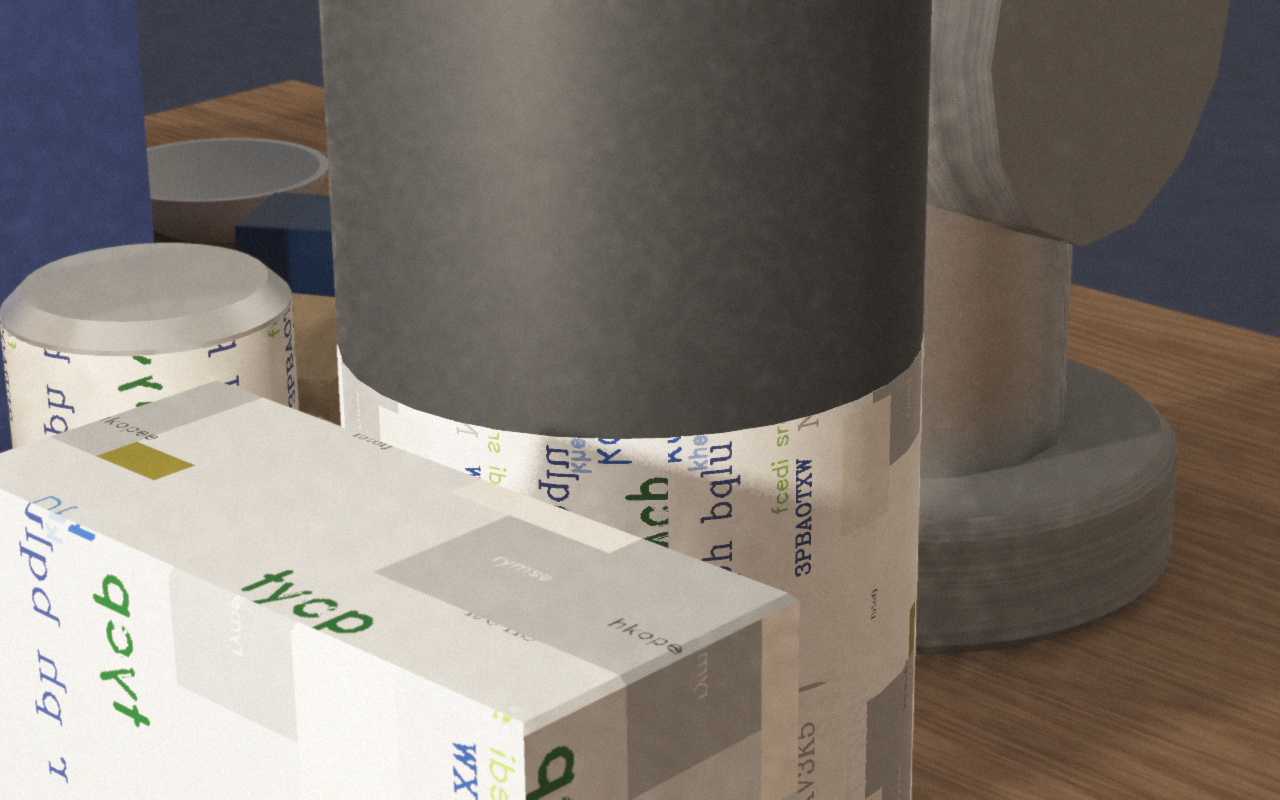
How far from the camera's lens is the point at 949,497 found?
663mm

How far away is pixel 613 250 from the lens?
0.37 metres

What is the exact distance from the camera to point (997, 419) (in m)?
0.67

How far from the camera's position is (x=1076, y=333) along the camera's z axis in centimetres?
87.1

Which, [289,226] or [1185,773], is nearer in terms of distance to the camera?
[1185,773]

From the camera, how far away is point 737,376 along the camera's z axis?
379mm

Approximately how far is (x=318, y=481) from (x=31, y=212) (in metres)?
0.44

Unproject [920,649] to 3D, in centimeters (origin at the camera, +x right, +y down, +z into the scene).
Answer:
(6.7, 5.9, 66.0)

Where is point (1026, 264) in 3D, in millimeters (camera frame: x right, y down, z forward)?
(92, -32, 662)

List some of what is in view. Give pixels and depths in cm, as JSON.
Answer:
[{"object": "bowl", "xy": [224, 179], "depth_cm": 100.7}]

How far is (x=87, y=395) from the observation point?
19.33 inches

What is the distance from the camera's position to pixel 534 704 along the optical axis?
0.25 meters

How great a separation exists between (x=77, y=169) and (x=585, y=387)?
381 millimetres

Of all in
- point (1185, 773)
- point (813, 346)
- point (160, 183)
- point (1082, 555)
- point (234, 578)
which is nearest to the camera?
point (234, 578)

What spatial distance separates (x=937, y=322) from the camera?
659 millimetres

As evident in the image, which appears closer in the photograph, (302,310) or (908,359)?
(908,359)

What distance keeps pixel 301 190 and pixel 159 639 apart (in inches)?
27.07

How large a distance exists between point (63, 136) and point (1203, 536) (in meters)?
0.31
